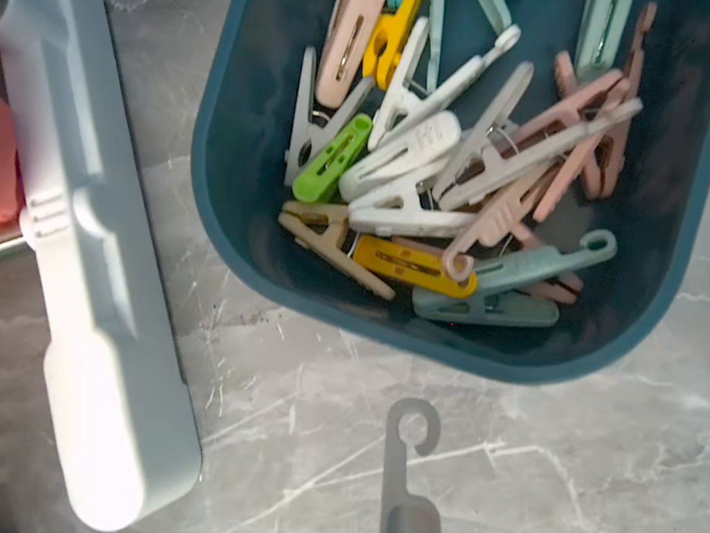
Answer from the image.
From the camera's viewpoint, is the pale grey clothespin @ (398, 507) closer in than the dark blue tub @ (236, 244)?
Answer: Yes.
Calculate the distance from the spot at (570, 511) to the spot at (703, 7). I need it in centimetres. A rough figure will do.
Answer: They're about 19 cm apart.
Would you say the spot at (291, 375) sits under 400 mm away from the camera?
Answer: Yes.
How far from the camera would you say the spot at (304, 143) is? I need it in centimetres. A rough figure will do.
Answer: I'd say 23 cm.
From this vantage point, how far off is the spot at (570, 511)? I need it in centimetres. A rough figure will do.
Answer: I'd say 21 cm.
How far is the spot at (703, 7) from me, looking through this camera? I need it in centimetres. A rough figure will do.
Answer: 18 cm.
